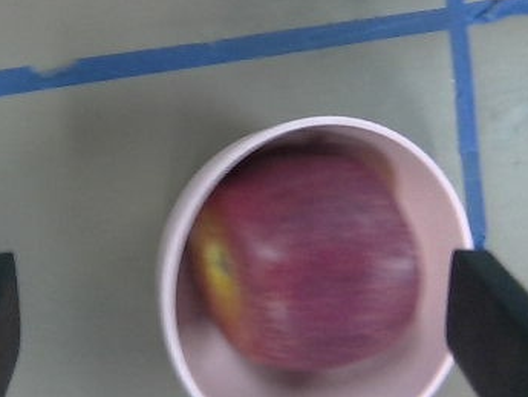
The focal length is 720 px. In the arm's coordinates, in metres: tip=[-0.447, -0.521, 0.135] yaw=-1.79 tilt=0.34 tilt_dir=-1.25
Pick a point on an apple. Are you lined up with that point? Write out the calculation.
Apple: at (300, 246)
Spot straight below the gripper: (122, 190)
Error right in the picture: about 0.048 m
Error up in the picture: about -0.012 m
Picture right, in the arm's axes = (cos(yaw), sin(yaw)) = (cos(-1.79), sin(-1.79)) = (-0.217, -0.976)
Picture up, in the arm's axes = (-sin(yaw), cos(yaw)) = (0.976, -0.217)
Move = error right * picture right + error up * picture up = 0.048 * (-0.217, -0.976) + (-0.012) * (0.976, -0.217) = (-0.022, -0.044) m
Goal = tip + move = (-0.447, -0.521) + (-0.022, -0.044) = (-0.469, -0.565) m
Distance to move = sqrt((-0.022)^2 + (-0.044)^2) = 0.049 m
Lined up (within 0.02 m)? 0.049 >= 0.02, so no
